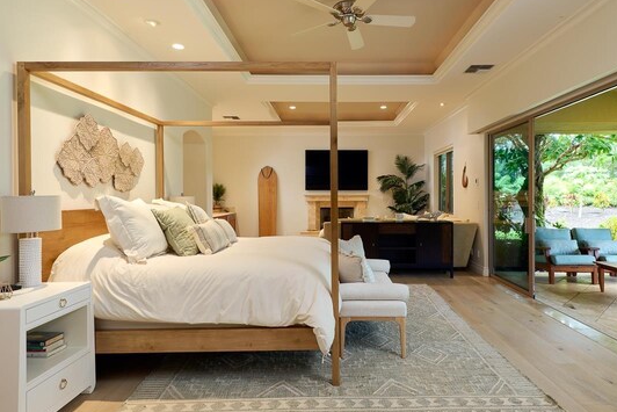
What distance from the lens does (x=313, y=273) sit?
96.4 inches

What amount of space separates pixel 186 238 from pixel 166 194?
1.82 metres

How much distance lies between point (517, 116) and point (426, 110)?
2355mm

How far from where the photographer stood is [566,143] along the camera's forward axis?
6.45 meters

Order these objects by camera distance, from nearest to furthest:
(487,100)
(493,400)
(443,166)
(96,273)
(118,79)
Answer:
(493,400)
(96,273)
(118,79)
(487,100)
(443,166)

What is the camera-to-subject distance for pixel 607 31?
2.59m

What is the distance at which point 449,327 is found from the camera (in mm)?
3298

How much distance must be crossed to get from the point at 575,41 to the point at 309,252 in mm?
2992

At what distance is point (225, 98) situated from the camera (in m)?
5.69

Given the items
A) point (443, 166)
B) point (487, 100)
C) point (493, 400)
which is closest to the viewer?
point (493, 400)

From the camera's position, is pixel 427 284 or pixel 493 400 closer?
pixel 493 400

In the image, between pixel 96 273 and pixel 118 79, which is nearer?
pixel 96 273

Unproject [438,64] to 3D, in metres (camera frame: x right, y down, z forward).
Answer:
(1.79, -1.94, 4.70)

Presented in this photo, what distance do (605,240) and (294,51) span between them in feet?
17.3

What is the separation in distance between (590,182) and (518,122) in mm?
4662

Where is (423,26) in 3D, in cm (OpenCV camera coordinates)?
(127, -196, 375)

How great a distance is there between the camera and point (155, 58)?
13.5ft

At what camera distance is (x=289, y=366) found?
2.65 meters

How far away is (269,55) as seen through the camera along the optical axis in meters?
4.67

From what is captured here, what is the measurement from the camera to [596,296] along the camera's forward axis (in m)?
4.27

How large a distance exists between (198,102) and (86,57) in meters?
2.59

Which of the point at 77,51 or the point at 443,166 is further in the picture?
the point at 443,166

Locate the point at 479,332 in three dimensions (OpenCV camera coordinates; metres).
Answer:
(1.58, 1.16, 3.19)
